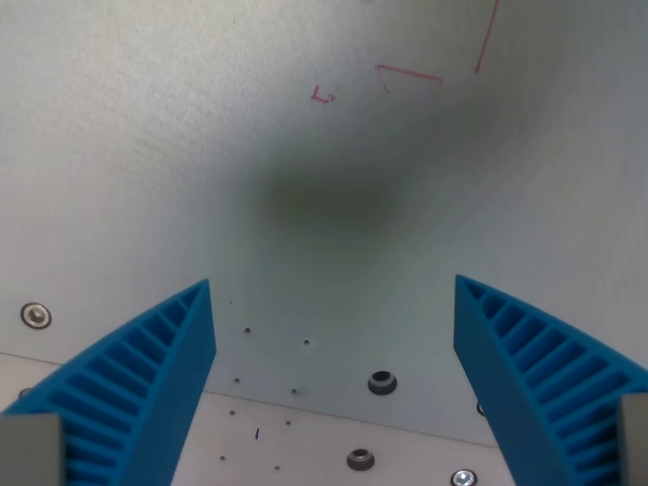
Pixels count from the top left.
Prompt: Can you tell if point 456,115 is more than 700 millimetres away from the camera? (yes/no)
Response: no

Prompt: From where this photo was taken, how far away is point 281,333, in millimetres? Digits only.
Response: 350

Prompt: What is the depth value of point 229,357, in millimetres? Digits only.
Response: 356

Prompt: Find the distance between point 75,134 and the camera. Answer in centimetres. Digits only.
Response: 30.8

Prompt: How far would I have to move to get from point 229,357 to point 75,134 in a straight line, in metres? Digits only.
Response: 0.147

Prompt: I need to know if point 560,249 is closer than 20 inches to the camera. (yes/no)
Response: yes

